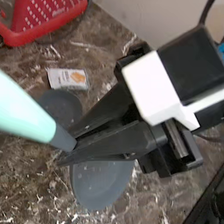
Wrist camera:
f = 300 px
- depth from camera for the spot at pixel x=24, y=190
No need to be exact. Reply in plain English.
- Close to 18 in.
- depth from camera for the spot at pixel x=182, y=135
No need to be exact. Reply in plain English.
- Close to 10 in.
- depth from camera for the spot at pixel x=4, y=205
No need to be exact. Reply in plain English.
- Close to 17 in.
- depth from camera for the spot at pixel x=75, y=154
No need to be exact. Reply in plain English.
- Close to 9 in.
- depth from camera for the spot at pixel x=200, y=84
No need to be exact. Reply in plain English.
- Close to 6 in.
